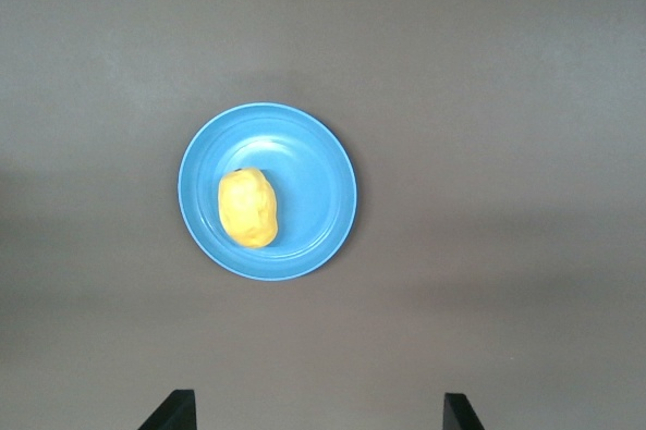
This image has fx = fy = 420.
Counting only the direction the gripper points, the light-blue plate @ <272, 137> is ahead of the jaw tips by 32.4 cm.
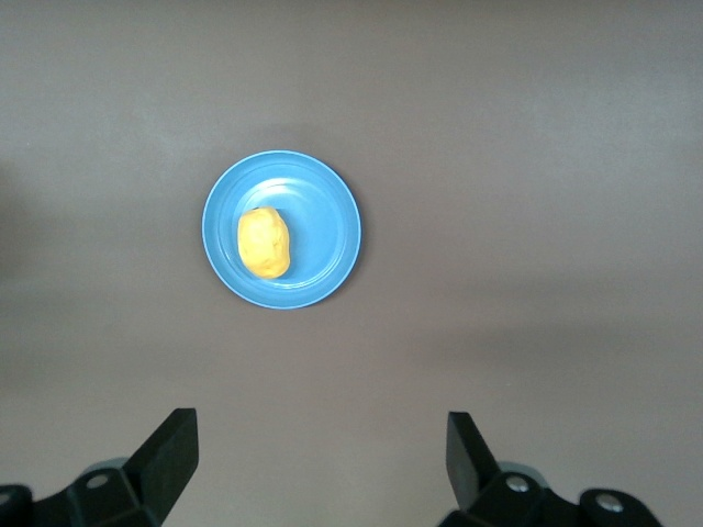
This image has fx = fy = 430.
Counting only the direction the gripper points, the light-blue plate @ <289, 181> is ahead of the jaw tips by 39.0 cm.
